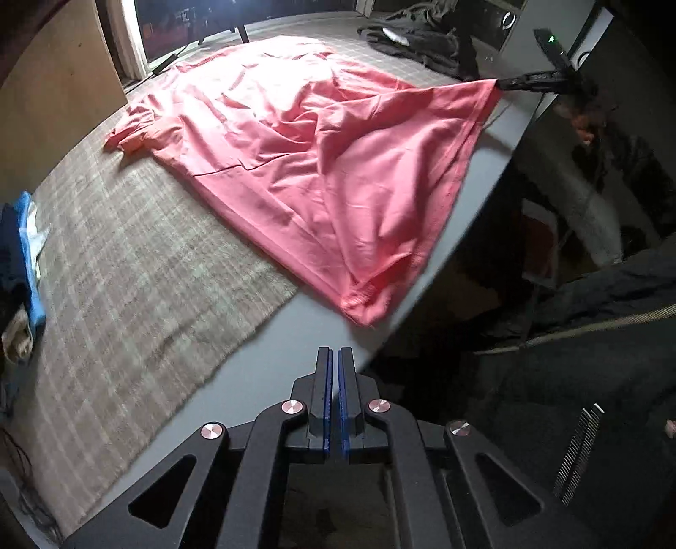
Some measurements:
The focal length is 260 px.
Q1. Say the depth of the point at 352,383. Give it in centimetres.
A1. 9

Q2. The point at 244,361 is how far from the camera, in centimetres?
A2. 19

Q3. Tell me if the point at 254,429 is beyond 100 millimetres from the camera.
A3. no

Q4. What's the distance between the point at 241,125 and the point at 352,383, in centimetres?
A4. 34

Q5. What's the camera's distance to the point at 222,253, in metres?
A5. 0.22

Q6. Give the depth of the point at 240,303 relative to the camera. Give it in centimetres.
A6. 20

